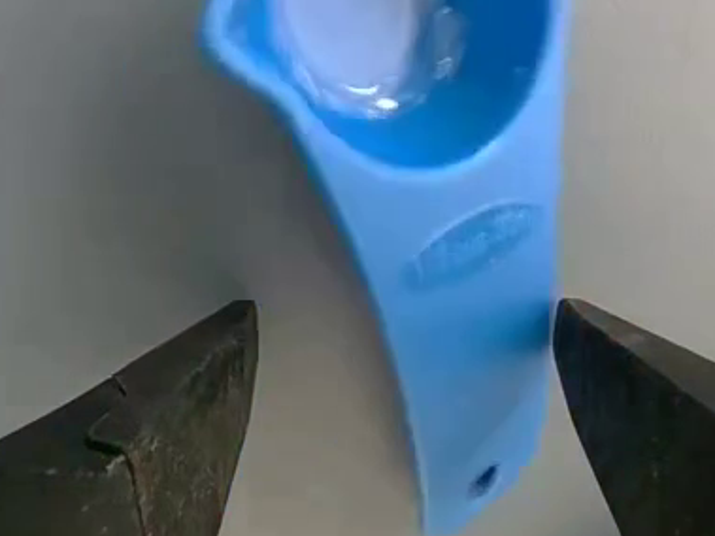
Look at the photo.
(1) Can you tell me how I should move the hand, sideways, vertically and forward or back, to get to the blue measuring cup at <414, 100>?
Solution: Left by 0.3 cm, then up by 4.1 cm, then forward by 1.0 cm.
